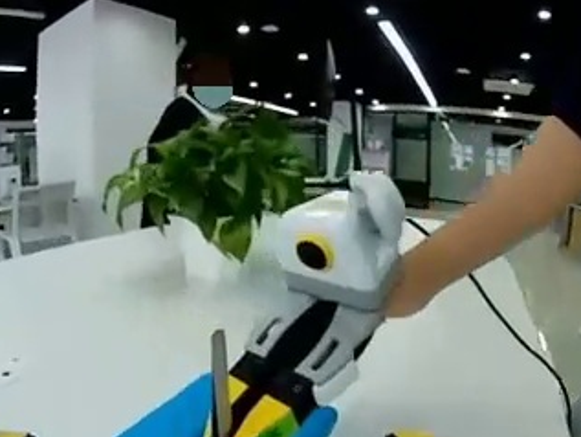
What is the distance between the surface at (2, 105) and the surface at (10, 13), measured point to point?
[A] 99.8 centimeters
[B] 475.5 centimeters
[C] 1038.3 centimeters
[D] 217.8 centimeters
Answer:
D
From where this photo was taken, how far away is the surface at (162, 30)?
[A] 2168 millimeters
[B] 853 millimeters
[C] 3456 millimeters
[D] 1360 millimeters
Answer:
C
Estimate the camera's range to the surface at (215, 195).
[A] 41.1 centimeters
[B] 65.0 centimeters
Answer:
B
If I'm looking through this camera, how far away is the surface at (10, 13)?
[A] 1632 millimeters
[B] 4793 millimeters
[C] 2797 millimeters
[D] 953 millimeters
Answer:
C
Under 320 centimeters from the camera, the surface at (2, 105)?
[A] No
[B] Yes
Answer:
A
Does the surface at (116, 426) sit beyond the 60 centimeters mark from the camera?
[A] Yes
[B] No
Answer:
B
